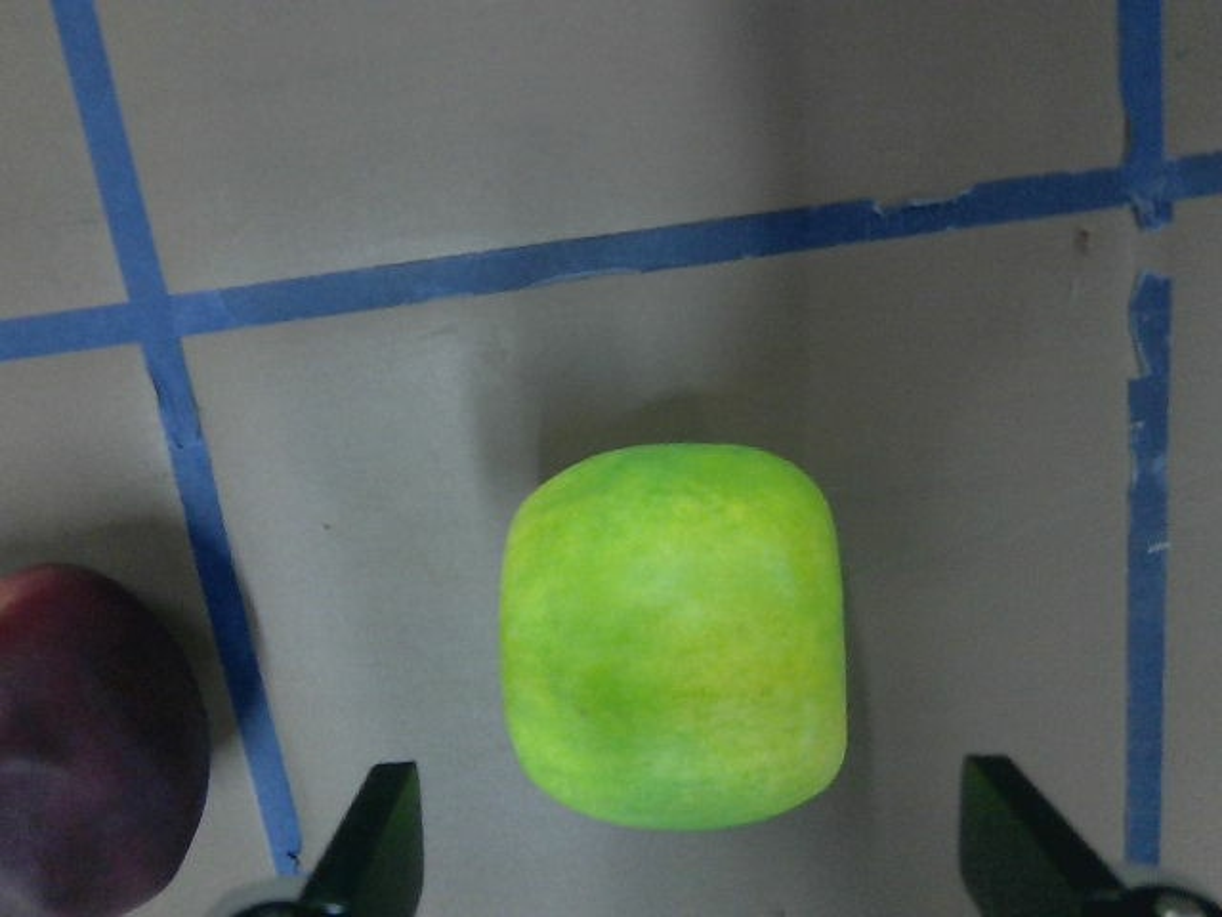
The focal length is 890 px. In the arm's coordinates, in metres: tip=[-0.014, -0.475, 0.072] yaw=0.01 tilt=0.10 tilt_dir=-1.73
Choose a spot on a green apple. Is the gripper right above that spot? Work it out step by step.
Green apple: pixel (673, 635)
Spot straight below the gripper: (684, 777)
Error right in the picture ≈ -0.003 m
Error up in the picture ≈ 0.026 m
Picture right, in the arm's axes = (cos(yaw), sin(yaw)) = (cos(0.01), sin(0.01)) = (1.000, 0.010)
Picture up, in the arm's axes = (-sin(yaw), cos(yaw)) = (-0.010, 1.000)
Move = error right × picture right + error up × picture up = -0.003 × (1.000, 0.010) + 0.026 × (-0.010, 1.000) = (-0.003, 0.026) m
Target = tip + move = (-0.014, -0.475) + (-0.003, 0.026) = (-0.017, -0.449) m
Distance to move = √((-0.003)² + 0.026²) = 0.026 m
Lined up (within 0.02 m)? 0.026 ≥ 0.02, so no
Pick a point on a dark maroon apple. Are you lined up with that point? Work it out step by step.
Dark maroon apple: pixel (84, 736)
Spot straight below the gripper: (684, 777)
Error right in the picture ≈ -0.127 m
Error up in the picture ≈ -0.005 m (measured in the arm's xy plane; from this camera angle, the point appears above the landing spot)
Picture right, in the arm's axes = (cos(yaw), sin(yaw)) = (cos(0.01), sin(0.01)) = (1.000, 0.010)
Picture up, in the arm's axes = (-sin(yaw), cos(yaw)) = (-0.010, 1.000)
Move = error right × picture right + error up × picture up = -0.127 × (1.000, 0.010) + (-0.005) × (-0.010, 1.000) = (-0.127, -0.006) m
Target = tip + move = (-0.014, -0.475) + (-0.127, -0.006) = (-0.141, -0.481) m
Distance to move = √((-0.127)² + (-0.006)²) = 0.127 m
Lined up (within 0.02 m)? 0.127 ≥ 0.02, so no
